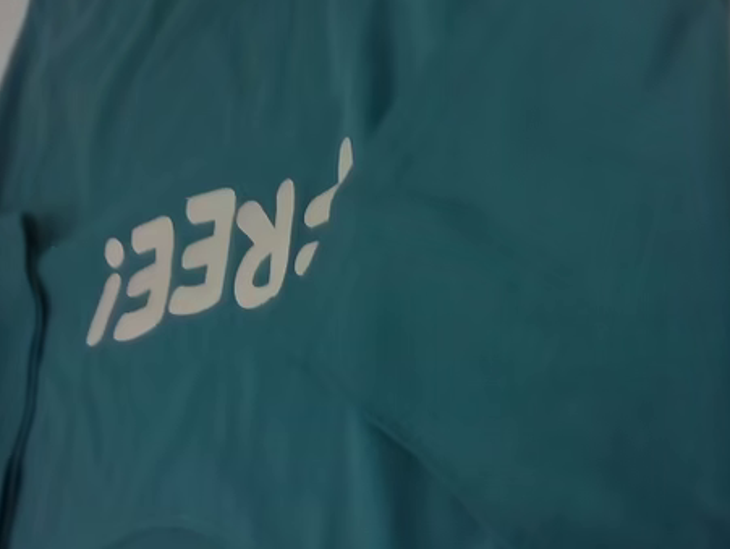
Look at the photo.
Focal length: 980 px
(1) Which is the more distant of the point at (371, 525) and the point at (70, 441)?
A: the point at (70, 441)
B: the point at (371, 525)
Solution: A: the point at (70, 441)
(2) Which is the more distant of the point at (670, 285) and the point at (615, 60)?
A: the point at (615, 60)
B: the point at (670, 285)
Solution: A: the point at (615, 60)
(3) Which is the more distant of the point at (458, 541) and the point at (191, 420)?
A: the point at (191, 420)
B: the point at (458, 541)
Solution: A: the point at (191, 420)
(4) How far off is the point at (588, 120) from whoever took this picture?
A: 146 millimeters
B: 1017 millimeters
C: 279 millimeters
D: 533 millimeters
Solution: C: 279 millimeters
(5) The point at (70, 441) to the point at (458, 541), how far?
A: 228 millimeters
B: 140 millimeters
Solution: A: 228 millimeters
